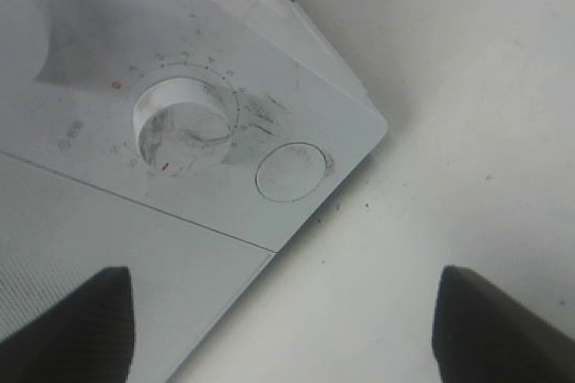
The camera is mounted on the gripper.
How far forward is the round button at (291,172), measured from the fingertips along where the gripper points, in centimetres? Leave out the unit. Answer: 13.3
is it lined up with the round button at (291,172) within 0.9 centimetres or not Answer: no
